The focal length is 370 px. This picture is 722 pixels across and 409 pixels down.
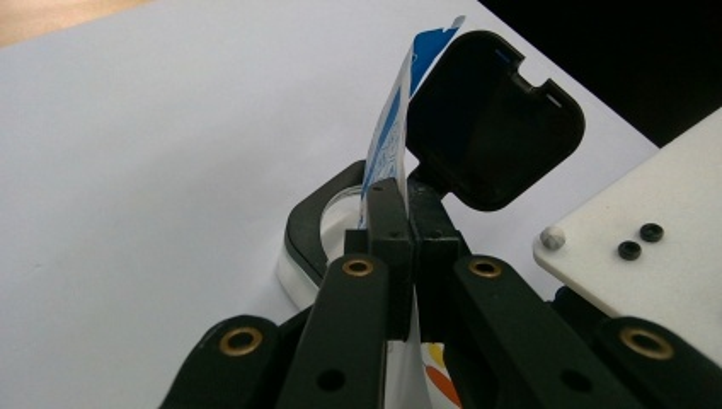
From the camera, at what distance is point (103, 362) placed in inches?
7.89

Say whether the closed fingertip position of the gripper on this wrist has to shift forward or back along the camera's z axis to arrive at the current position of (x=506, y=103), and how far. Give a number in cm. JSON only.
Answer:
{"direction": "forward", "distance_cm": 5.6}

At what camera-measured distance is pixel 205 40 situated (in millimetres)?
320

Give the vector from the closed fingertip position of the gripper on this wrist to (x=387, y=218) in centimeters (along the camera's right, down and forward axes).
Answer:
(-0.3, 0.2, -2.0)

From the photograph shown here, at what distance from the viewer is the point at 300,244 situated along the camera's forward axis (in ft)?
0.576

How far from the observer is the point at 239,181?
0.270 metres

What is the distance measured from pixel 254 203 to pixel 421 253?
20.3cm

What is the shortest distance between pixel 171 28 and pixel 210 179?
0.154m

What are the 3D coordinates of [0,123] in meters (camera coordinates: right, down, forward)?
(-0.237, -0.053, 0.242)

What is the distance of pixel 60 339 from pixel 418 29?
0.409 metres

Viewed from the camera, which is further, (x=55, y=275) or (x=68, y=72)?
(x=68, y=72)

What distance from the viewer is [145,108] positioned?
275 mm

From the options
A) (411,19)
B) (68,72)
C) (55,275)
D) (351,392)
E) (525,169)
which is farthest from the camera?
(411,19)

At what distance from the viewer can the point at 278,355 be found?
2.33 inches

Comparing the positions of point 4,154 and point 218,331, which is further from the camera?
point 4,154

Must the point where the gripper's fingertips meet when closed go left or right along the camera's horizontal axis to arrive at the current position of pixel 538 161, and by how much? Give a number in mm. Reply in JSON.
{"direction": "right", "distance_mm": 72}

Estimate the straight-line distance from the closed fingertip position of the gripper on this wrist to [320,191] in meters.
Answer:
0.085

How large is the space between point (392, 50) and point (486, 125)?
9.42 inches

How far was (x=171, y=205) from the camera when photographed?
0.249m

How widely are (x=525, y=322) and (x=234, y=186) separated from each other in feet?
0.790

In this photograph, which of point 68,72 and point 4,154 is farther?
point 68,72

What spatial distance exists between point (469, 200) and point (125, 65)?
28.0cm

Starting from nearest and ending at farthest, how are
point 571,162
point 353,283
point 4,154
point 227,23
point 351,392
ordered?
point 351,392, point 353,283, point 4,154, point 227,23, point 571,162

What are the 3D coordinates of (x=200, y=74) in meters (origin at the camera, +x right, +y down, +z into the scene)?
(-0.133, -0.108, 0.303)

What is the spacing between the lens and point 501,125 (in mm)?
173

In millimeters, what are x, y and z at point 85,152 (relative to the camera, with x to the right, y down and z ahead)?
(-187, -35, 249)

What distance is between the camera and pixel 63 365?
195mm
